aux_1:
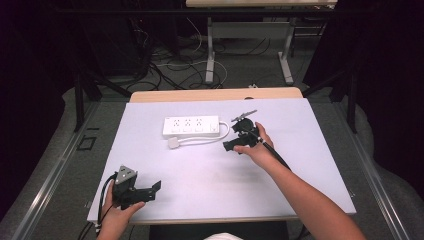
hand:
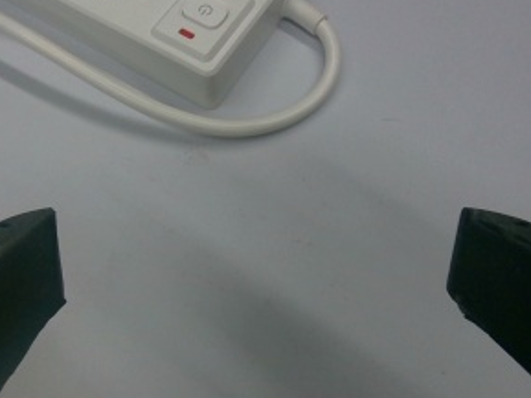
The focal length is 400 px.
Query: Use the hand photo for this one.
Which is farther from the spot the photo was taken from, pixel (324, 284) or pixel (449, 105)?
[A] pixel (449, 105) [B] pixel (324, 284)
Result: [A] pixel (449, 105)
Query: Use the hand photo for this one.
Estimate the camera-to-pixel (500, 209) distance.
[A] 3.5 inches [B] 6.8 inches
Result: [B] 6.8 inches
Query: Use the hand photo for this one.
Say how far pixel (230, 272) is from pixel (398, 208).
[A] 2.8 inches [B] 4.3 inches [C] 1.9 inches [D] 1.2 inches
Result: [A] 2.8 inches
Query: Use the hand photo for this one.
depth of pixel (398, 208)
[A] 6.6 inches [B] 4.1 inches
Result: [A] 6.6 inches
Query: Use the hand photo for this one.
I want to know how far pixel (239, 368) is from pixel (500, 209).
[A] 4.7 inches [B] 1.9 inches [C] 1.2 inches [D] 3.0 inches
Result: [A] 4.7 inches
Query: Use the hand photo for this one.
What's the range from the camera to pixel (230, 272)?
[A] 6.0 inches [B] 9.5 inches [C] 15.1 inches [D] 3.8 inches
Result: [A] 6.0 inches
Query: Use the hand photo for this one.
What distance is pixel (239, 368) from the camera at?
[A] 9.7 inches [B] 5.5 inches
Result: [B] 5.5 inches
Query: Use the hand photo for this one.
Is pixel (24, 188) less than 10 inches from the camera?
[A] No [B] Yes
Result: [B] Yes
